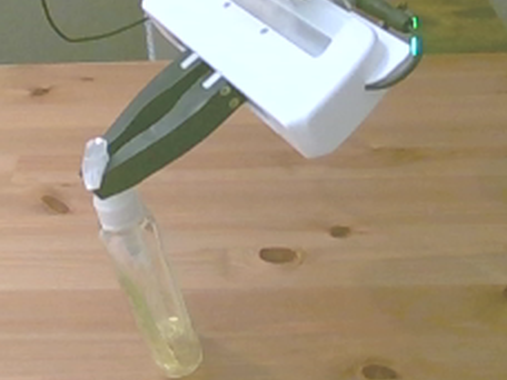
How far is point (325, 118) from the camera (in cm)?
45.6
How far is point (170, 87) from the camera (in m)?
0.528
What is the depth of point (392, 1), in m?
0.522
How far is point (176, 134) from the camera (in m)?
0.515
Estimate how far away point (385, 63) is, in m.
0.465
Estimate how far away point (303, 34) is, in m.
0.493
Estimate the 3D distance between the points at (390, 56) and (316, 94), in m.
0.047
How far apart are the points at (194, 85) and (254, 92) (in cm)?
5.2
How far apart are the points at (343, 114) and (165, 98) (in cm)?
12.1
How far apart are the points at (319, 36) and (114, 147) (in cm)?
14.1
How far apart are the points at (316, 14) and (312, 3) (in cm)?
1.1
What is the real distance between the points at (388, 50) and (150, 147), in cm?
15.0
